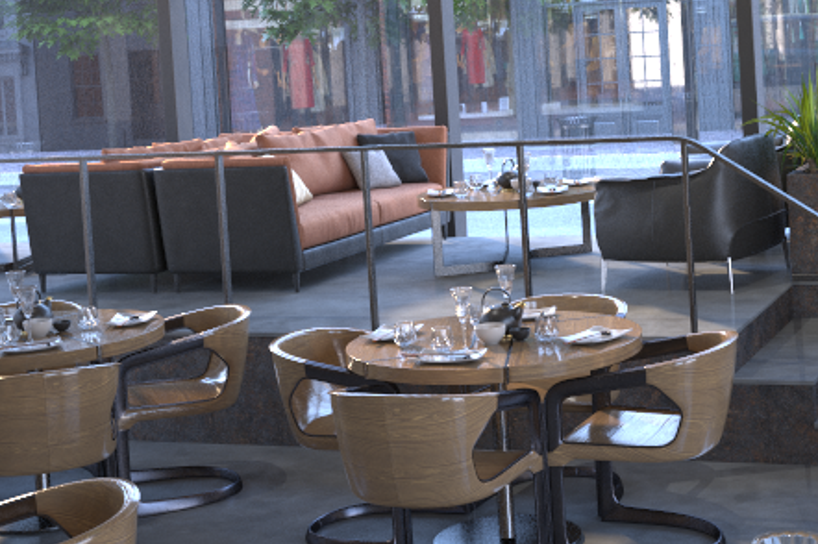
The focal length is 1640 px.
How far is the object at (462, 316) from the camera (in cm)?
583.2
